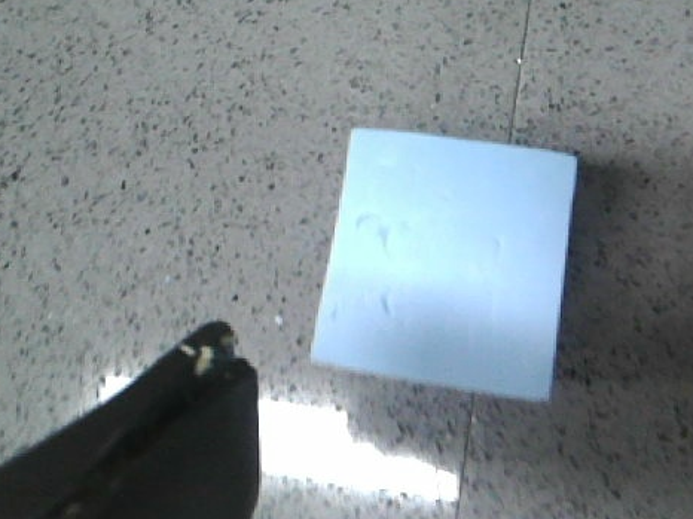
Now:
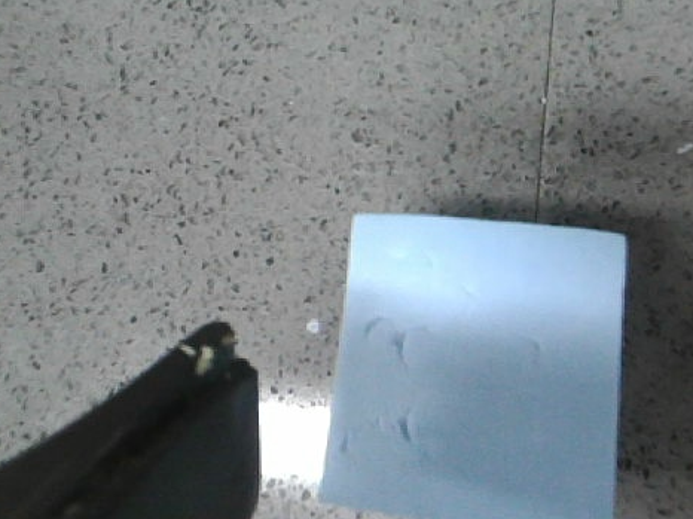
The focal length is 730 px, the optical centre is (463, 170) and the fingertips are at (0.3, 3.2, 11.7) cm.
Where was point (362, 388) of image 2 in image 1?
[350, 270]
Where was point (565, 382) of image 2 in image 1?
[520, 272]
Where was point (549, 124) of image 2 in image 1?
[523, 81]
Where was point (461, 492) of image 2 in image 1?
[428, 355]
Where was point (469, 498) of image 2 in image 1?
[434, 360]
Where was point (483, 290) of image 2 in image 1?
[457, 197]
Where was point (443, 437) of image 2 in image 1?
[416, 311]
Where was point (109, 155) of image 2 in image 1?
[132, 87]
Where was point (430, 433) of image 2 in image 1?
[405, 308]
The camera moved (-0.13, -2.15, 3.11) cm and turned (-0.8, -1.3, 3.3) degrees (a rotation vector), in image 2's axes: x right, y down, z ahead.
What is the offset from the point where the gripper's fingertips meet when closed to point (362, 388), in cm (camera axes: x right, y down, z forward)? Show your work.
Match in image 1: (350, 270)
Lens distortion: small
With the camera's turn undone = (350, 270) rotated by (0.8, 1.3, -3.3) degrees = (373, 265)
Shift in y = 265 - 388 = -123 px
Pixels from centre = 265 - 170 = 95 px
Depth = (focal length * move down - pixels from centre * move ahead) / shift = (730 * (-2.15) - 95 * 3.11) / (-123) = (-1569.5 - 295.45) / (-123) = -1864.95 / (-123) = 15.2 cm
Right of the camera = (x - centre x) * depth / focal length = (362 - 463) * 15.2 / 730 = -2.1 cm
Down from the camera = (y - centre y) * depth / focal length = (388 - 170) * 15.2 / 730 = 4.5 cm
From the fingertips = (right, down, depth) - fingertips = (-2.1, 4.5, 15.2) - (0.3, 3.2, 11.7) = (-2.4, 1.3, 3.5) cm
Between the fingers? no
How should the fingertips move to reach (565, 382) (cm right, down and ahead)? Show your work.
Match in image 1: (520, 272)
Lens distortion: small
With the camera's turn undone = (520, 272) rotated by (0.8, 1.3, -3.3) degrees = (542, 258)
Shift in y = 258 - 382 = -124 px
Pixels from centre = 258 - 170 = 88 px
Depth = (focal length * move down - pixels from centre * move ahead) / shift = (730 * (-2.15) - 88 * 3.11) / (-124) = (-1569.5 - 273.68) / (-124) = -1843.18 / (-124) = 14.9 cm
Right of the camera = (x - centre x) * depth / focal length = (565 - 463) * 14.9 / 730 = 2.1 cm
Down from the camera = (y - centre y) * depth / focal length = (382 - 170) * 14.9 / 730 = 4.3 cm
From the fingertips = (right, down, depth) - fingertips = (2.1, 4.3, 14.9) - (0.3, 3.2, 11.7) = (1.8, 1.1, 3.2) cm
Between the fingers? no
